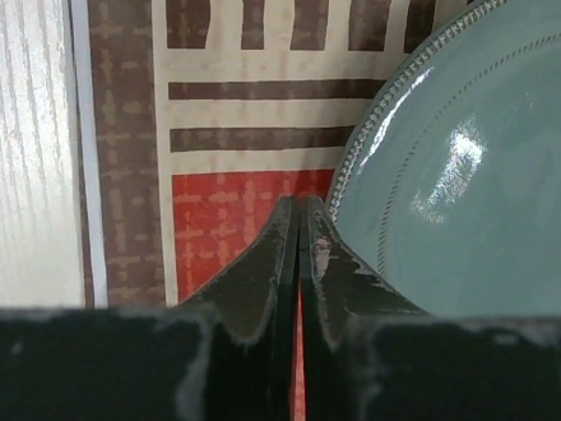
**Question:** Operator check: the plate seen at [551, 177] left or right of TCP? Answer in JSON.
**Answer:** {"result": "right"}

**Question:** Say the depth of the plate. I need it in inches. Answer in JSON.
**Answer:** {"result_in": 9}

